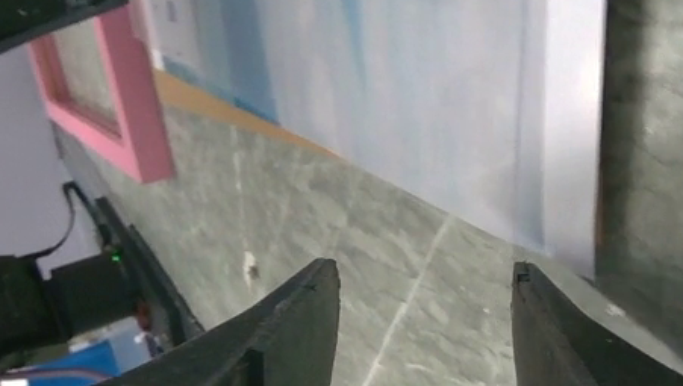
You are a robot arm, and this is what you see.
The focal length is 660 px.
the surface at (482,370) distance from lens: 194 millimeters.
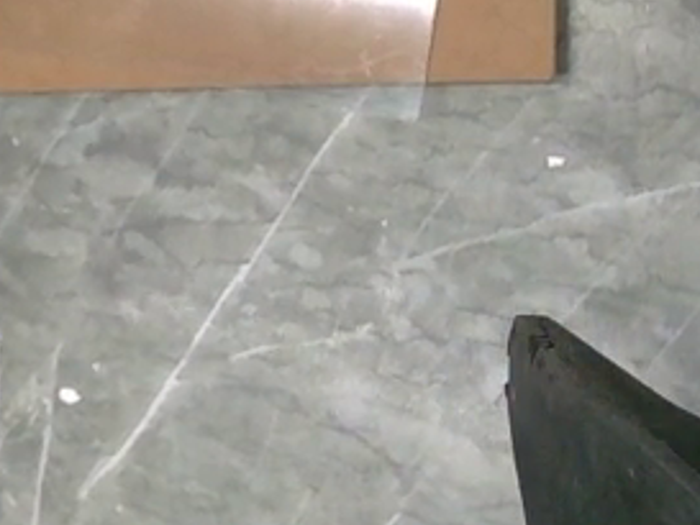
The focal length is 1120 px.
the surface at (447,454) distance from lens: 292 millimeters.
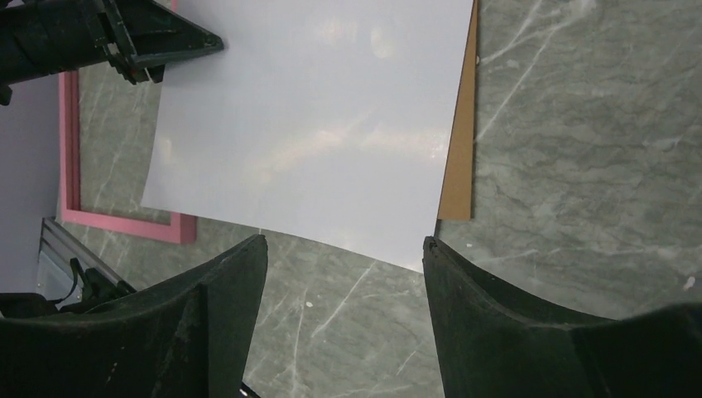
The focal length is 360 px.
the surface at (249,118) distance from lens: 383 millimeters.
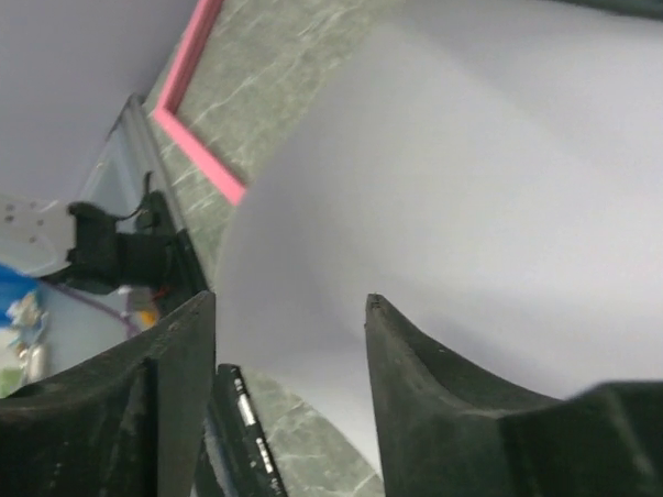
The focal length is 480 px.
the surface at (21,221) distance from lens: 407 millimeters.
